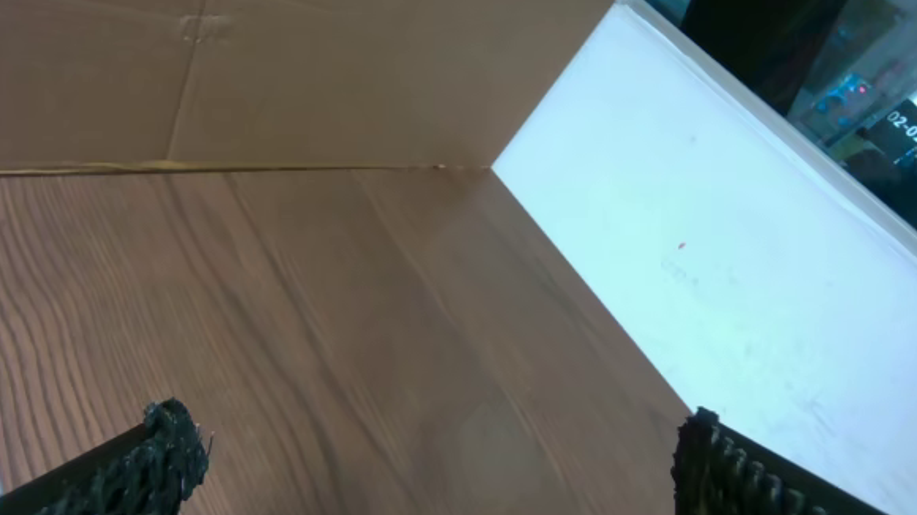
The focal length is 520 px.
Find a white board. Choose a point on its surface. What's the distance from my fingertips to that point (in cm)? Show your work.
Where the fingertips would meet: at (432, 448), depth ≈ 9.5 cm
White board: at (718, 251), depth ≈ 74.7 cm
Ahead = object depth − fingertip depth = 74.7 − 9.5 = 65.2 cm
Right of the fingertips ≈ 41.2 cm
Down from the fingertips ≈ -5.5 cm
Straight-line distance = √(ahead² + right² + down²) = √(65.2² + 41.2² + (-5.5)²) = 77.3 cm
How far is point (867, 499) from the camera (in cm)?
67.1
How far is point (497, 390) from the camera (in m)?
0.615
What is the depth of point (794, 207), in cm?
67.8
